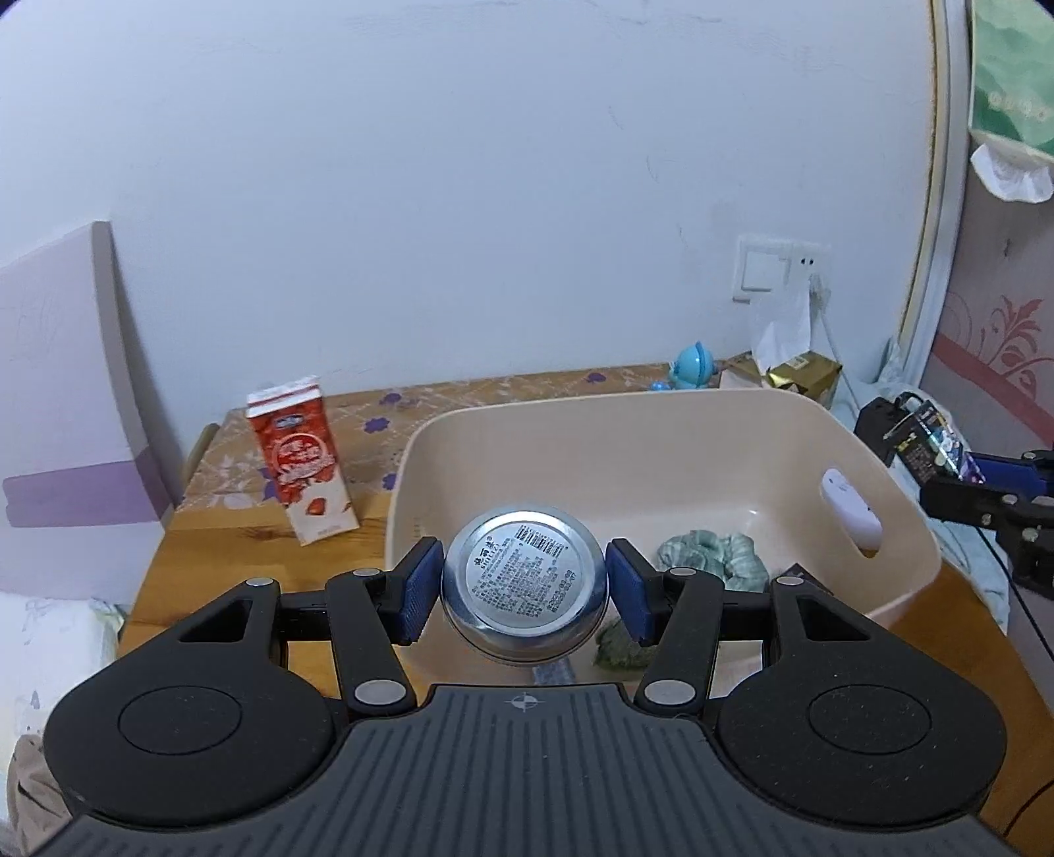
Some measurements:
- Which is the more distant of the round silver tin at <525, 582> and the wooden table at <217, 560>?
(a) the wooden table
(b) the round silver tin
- a
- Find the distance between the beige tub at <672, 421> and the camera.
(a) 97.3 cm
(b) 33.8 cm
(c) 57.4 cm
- b
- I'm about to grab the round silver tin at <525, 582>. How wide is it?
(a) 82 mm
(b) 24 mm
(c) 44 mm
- c
